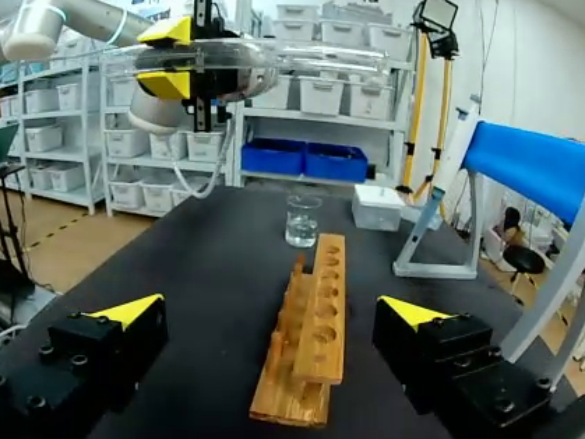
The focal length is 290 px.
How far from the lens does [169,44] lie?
0.154 metres

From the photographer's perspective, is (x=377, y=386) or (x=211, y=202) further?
(x=211, y=202)

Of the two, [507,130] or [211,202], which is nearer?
[507,130]

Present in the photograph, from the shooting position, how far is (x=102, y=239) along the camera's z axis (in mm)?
1895

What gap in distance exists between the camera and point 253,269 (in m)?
0.462

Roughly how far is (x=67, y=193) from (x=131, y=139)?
1.102 m

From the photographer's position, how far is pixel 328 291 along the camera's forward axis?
289mm

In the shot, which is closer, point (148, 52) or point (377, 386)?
point (148, 52)

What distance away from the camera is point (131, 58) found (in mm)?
158

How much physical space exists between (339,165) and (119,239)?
5.520ft

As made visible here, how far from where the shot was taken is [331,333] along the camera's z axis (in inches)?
9.04

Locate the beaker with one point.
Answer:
(305, 220)

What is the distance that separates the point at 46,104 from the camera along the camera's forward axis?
6.715 feet

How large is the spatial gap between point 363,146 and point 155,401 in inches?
95.86

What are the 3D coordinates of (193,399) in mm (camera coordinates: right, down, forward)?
(-90, 172, 230)

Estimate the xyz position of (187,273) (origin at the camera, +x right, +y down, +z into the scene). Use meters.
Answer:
(-0.160, 0.085, 0.429)

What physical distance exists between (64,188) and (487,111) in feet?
13.657

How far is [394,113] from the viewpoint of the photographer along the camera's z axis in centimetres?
214.5

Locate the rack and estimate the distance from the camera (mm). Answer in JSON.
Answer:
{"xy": [307, 323], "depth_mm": 236}
